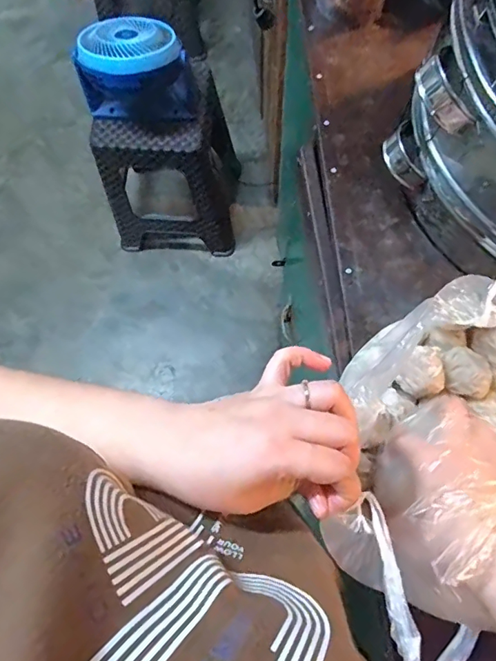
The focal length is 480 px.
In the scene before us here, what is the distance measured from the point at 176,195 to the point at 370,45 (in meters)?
1.195

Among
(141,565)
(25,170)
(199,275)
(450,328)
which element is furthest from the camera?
(25,170)

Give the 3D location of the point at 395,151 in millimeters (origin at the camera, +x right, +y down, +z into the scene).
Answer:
(162, -197, 511)

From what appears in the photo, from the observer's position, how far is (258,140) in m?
1.692

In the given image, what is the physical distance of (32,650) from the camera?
0.520ft

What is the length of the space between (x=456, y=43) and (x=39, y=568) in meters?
0.468

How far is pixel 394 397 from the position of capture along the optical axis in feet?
1.340

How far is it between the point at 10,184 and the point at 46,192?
5.78 inches

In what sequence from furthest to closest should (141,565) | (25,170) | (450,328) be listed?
(25,170) → (450,328) → (141,565)

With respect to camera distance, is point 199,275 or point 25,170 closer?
point 199,275

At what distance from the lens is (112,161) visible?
1206 millimetres

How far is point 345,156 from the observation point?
572 mm

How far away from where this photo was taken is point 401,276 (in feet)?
1.763

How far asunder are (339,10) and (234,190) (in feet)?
3.412

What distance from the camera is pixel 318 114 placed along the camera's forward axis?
1.972 feet

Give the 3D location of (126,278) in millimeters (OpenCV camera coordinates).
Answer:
(-389, -170, 1566)

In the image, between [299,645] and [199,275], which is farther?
[199,275]

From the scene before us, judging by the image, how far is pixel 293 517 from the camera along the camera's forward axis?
321 millimetres

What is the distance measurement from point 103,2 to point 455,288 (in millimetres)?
1976

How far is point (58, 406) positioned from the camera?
311mm

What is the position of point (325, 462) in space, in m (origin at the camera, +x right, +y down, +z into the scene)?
(0.043, 0.072, 0.264)

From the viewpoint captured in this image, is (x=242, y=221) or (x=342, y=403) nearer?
(x=342, y=403)

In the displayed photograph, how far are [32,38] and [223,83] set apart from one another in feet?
2.848
